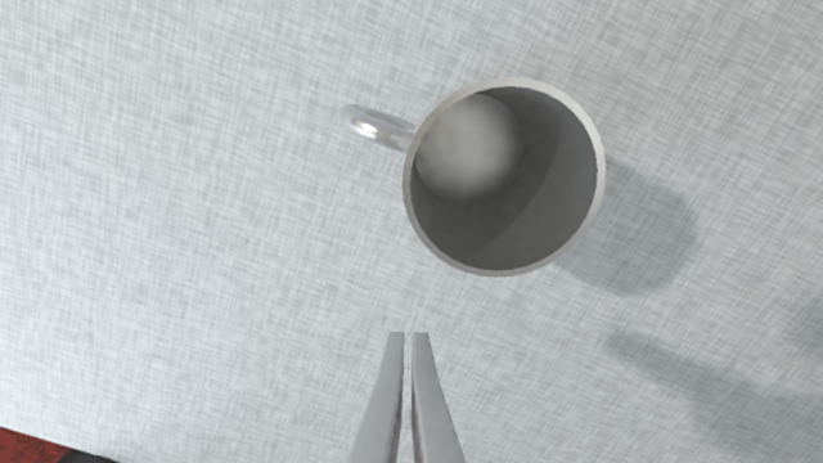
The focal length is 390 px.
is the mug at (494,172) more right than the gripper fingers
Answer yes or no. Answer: yes
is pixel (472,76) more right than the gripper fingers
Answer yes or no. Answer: yes
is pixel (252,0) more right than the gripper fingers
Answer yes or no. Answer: no
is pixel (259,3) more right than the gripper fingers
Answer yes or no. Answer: no
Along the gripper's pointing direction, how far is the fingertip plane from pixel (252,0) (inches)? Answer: about 6 inches
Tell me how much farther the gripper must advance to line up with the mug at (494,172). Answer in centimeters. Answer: about 14 centimeters
